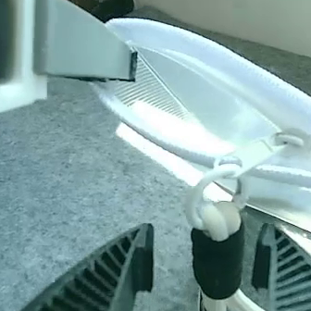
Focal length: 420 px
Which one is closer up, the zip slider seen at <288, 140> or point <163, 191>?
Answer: The zip slider seen at <288, 140>
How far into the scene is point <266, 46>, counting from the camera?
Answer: 56.6 centimetres
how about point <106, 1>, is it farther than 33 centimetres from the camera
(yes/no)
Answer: Yes
